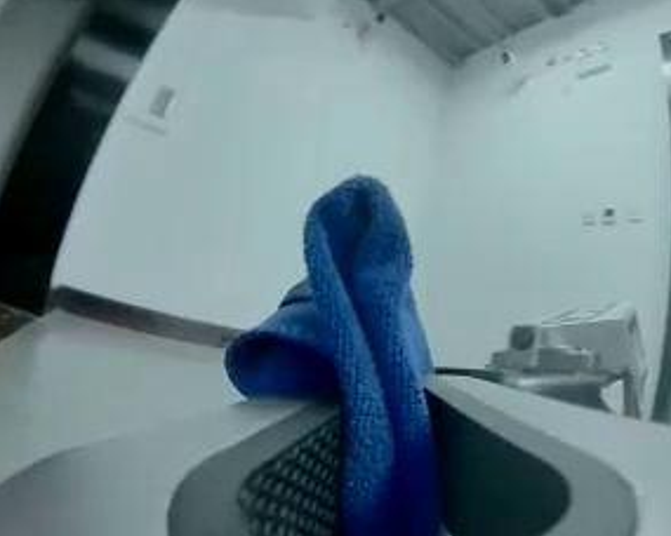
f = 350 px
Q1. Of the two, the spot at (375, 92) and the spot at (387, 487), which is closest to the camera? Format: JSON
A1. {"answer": "spot at (387, 487)"}

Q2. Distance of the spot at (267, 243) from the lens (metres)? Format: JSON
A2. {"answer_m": 2.57}

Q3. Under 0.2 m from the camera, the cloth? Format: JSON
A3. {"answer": true}

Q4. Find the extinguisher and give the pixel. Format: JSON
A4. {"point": null}

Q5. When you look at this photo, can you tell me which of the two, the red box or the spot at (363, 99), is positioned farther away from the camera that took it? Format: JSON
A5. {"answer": null}

